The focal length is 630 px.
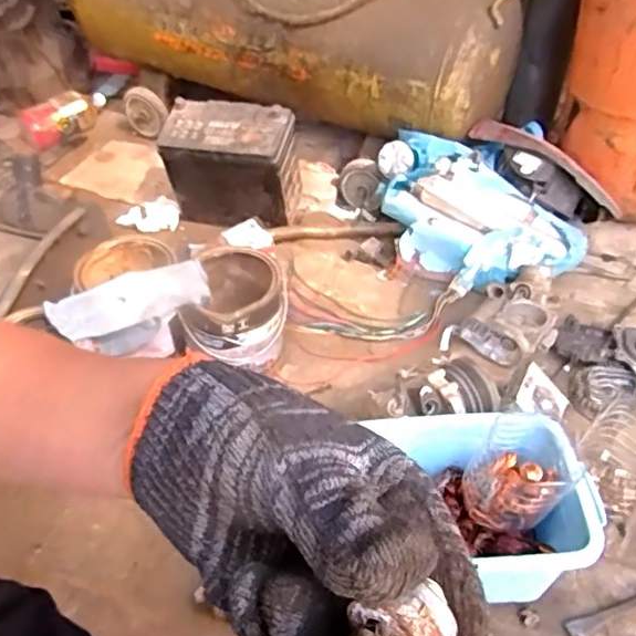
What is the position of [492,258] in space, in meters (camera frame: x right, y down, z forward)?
(0.293, -0.096, 1.098)

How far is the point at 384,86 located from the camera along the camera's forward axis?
1205mm

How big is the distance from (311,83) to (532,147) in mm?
437

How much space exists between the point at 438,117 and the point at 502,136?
4.62 inches

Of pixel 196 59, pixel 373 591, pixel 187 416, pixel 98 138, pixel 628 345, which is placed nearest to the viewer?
pixel 373 591

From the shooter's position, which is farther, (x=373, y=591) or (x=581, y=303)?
(x=581, y=303)

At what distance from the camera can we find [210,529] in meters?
0.205

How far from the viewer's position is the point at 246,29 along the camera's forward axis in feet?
4.170

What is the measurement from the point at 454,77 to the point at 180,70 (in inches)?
23.79

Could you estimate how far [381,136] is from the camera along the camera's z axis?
4.193 feet

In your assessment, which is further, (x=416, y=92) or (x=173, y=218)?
(x=173, y=218)

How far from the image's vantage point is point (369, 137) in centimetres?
130.9

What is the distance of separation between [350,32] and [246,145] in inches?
11.40

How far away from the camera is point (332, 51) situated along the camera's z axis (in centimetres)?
122.6

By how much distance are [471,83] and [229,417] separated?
42.26 inches

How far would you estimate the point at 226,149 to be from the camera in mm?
1145

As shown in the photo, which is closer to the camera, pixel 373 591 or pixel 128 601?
pixel 373 591

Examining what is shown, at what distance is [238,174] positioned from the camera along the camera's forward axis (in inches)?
46.16

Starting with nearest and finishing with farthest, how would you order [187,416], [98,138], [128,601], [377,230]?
[187,416], [128,601], [377,230], [98,138]

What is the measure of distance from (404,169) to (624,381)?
0.541 m

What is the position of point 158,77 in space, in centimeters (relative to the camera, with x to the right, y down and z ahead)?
(-36.7, -53.9, 149.3)

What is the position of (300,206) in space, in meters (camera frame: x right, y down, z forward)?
(-0.040, -0.226, 1.342)

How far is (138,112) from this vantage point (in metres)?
1.527
